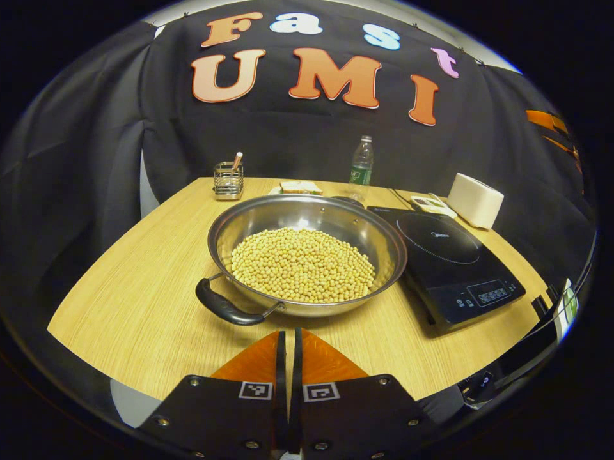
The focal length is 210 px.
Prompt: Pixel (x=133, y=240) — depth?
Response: 0.298 m

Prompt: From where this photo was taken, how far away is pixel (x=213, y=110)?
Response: 0.600 m

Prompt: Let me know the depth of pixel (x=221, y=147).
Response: 0.703 m

